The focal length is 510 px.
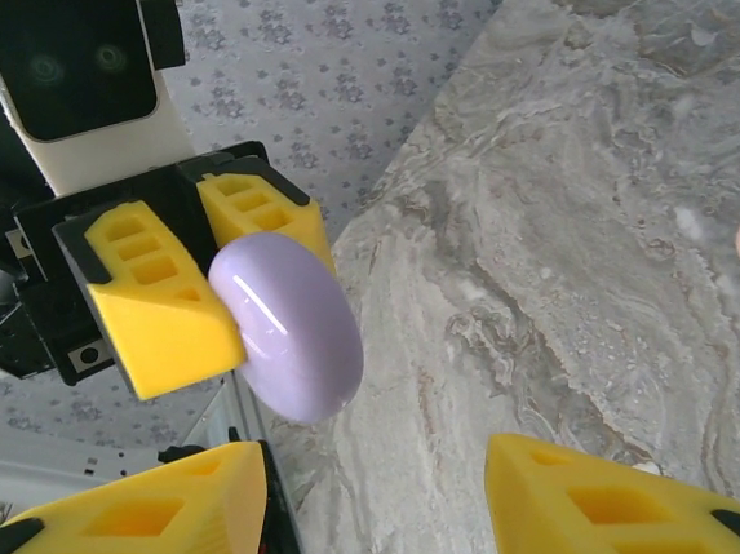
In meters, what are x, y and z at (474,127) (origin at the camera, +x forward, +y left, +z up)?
(0.609, -0.127, 0.182)

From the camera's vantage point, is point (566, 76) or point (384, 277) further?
point (384, 277)

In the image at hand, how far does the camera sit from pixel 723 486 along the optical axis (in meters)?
0.280

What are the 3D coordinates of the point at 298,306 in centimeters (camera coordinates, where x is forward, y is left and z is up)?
(10.5, 1.5, -0.6)

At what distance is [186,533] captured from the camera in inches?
2.41

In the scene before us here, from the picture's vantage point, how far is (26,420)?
2.426 feet

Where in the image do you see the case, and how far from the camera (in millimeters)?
[292, 327], 103 millimeters

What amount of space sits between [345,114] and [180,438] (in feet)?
1.937

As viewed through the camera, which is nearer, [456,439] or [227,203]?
[227,203]

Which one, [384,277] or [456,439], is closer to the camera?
[456,439]

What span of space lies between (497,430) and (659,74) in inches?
13.23

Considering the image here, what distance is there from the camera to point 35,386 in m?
0.722

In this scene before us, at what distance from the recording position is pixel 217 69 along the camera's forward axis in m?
0.641

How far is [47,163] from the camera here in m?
0.160

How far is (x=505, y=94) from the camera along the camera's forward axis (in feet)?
1.932

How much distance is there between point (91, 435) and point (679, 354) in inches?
31.91

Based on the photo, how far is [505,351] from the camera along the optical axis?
1.419ft

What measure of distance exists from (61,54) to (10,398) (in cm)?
75.2
